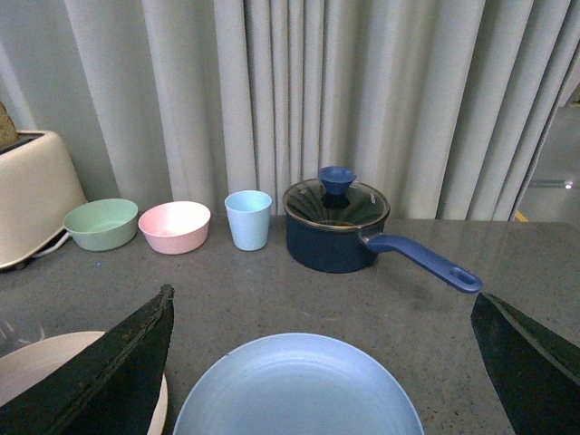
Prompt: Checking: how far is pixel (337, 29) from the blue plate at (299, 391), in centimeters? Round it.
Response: I get 50 cm.

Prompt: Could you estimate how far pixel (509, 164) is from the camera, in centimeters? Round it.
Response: 65 cm or so.

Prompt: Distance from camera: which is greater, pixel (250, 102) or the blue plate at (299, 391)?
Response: That would be pixel (250, 102).

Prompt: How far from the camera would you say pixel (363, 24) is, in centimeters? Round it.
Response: Approximately 57 cm.

